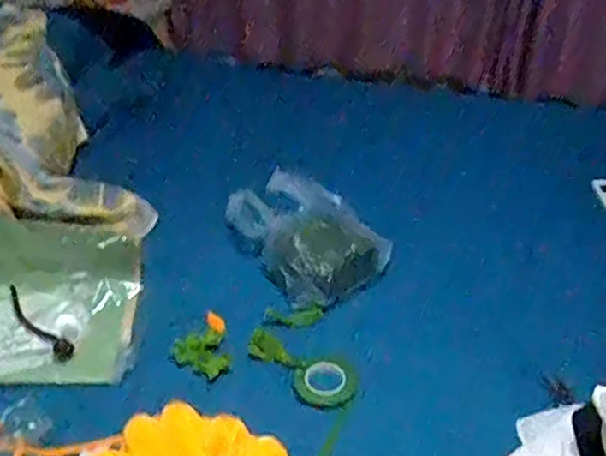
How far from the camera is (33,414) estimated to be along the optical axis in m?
0.687

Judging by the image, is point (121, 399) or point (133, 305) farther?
point (133, 305)

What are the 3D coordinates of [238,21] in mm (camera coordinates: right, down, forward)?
(-92, -296, 868)

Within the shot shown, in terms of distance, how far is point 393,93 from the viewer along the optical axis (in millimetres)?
616

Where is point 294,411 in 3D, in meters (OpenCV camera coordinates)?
(-0.010, 0.217, 0.718)

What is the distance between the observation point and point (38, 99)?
38.81 inches

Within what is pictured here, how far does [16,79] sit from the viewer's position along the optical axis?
3.243 ft

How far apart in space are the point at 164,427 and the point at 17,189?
2.689ft

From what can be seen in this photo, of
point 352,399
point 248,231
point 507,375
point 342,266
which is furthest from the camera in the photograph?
point 248,231

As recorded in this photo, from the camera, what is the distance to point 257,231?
0.872m

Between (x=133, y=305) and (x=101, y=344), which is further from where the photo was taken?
(x=133, y=305)

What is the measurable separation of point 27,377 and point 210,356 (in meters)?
0.211

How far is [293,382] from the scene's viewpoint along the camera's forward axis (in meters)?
0.726

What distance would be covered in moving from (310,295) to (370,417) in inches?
7.57

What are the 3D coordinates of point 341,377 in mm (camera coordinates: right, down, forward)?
(46, 177, 718)

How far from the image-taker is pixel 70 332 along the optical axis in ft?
2.535

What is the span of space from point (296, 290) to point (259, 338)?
0.339 feet

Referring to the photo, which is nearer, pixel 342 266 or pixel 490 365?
pixel 490 365

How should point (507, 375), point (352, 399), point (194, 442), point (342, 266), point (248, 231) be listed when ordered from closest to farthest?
point (194, 442) < point (507, 375) < point (352, 399) < point (342, 266) < point (248, 231)

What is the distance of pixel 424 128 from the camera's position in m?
0.575

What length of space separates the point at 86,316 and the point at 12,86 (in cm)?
43.6

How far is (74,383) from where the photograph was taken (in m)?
0.714

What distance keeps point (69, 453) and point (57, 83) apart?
0.633 m
